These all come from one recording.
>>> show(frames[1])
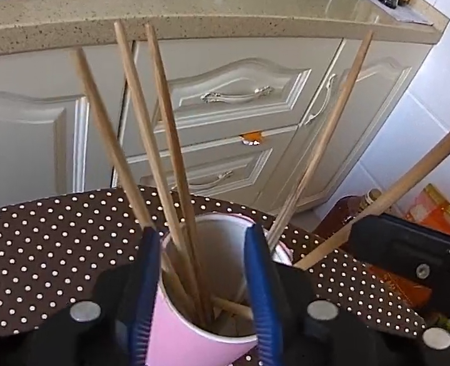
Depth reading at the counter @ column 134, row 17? 39.3 cm
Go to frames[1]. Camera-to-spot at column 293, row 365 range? 7.1 cm
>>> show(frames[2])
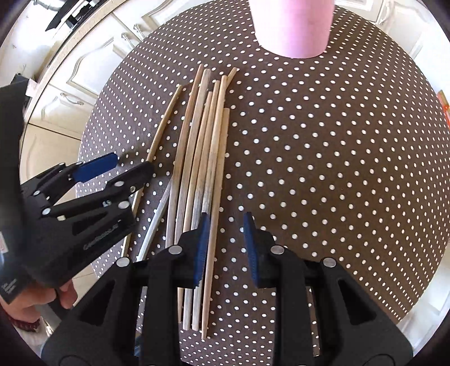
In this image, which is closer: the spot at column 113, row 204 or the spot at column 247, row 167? the spot at column 113, row 204
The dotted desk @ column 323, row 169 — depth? 11.9 cm
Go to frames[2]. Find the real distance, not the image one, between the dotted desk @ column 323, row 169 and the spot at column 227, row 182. 7.6 cm
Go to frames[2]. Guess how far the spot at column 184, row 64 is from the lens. 16.3 cm
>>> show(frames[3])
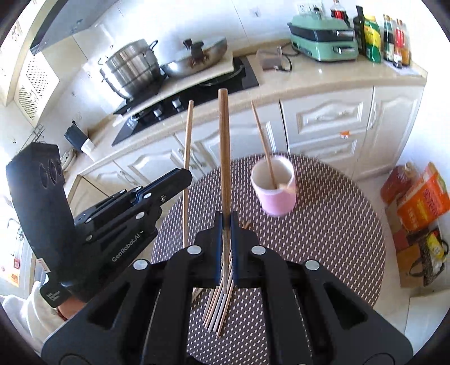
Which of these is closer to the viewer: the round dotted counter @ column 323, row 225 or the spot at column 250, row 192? the round dotted counter @ column 323, row 225
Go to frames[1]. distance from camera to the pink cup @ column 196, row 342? 18.6 cm
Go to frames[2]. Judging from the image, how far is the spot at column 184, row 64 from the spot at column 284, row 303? 21.5 cm
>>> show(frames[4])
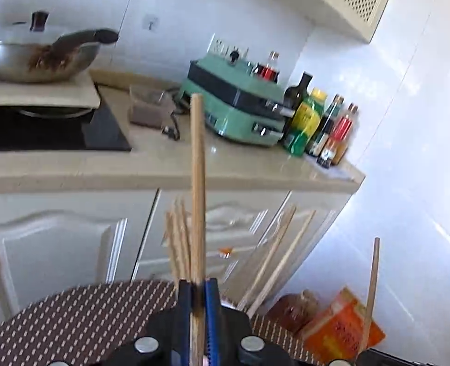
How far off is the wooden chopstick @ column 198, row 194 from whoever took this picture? 14.1 cm
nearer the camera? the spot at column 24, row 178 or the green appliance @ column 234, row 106 the spot at column 24, row 178
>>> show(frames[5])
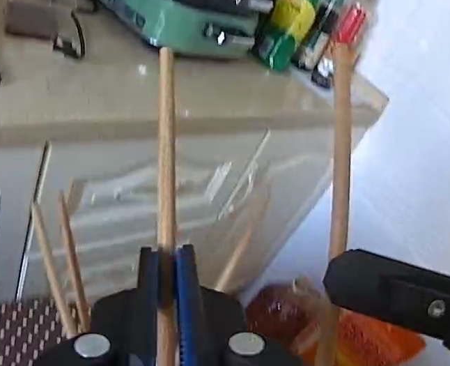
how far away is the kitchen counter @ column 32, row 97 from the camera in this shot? 45.5 cm
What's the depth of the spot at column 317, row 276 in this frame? 119.1 cm
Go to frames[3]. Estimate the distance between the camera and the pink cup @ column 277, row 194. 28.2 cm
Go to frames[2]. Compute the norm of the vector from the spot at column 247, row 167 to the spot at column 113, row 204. 10.1 cm
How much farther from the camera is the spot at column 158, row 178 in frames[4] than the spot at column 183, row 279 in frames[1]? 29.2 cm
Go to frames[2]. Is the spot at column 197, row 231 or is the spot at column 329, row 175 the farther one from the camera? the spot at column 329, row 175
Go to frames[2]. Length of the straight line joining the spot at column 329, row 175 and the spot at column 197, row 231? 10.3 cm
